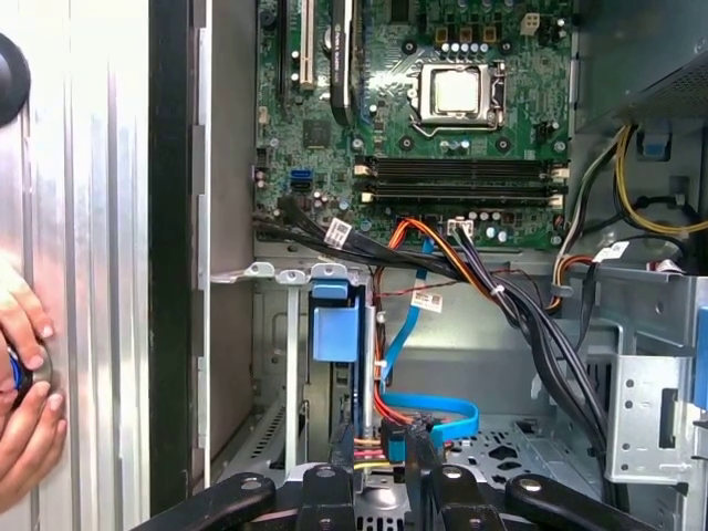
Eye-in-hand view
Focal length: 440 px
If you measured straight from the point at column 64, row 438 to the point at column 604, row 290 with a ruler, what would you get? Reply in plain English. The direct distance between the point at column 64, row 438 and the point at column 604, row 290 works out to 45.5cm.
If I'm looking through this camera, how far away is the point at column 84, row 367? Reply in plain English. The point at column 84, row 367 lies at roughly 38.6cm from the camera.
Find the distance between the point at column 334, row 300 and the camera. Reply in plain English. The point at column 334, row 300 lies at roughly 21.5cm from the camera.
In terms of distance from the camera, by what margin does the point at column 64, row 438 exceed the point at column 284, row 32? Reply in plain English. The point at column 64, row 438 sits deeper in the scene than the point at column 284, row 32, by 5.1cm.
